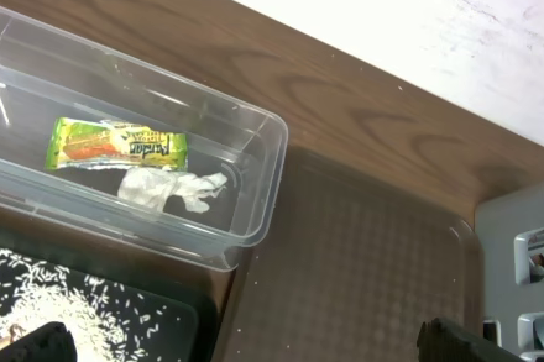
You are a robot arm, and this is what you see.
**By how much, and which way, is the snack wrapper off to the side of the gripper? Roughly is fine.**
0.13 m to the left

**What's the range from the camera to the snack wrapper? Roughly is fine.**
~0.41 m

